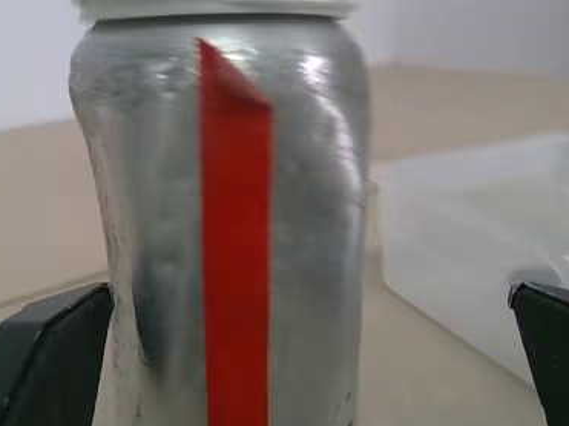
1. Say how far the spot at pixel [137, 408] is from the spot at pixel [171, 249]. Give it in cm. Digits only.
3.9
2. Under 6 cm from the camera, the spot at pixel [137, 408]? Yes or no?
no
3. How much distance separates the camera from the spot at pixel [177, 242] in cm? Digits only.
9.0
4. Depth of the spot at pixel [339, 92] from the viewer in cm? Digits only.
9.8
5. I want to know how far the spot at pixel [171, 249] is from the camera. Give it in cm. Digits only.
9.0
